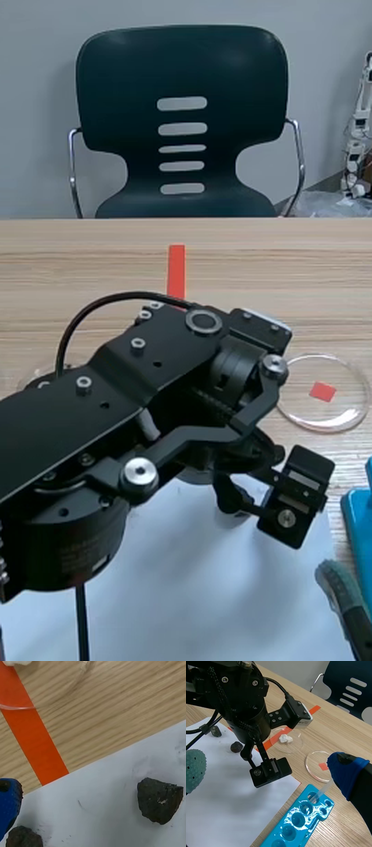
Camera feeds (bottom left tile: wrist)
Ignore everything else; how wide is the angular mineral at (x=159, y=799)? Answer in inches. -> 0.9in
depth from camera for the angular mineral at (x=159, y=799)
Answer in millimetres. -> 116mm
